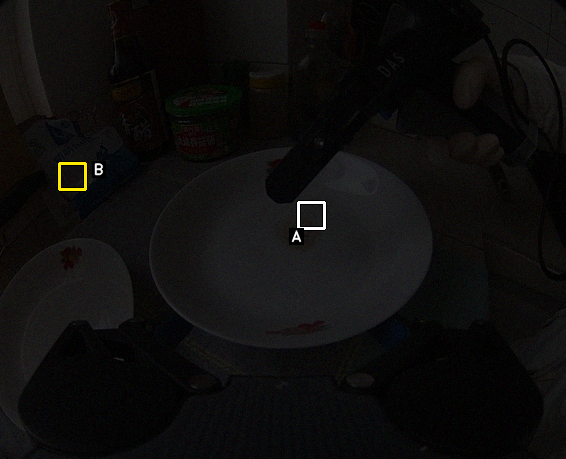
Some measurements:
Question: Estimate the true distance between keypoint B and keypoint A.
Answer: 28.1 centimeters

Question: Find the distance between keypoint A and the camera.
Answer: 18.9 centimeters

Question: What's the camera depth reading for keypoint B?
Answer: 24.3 centimeters

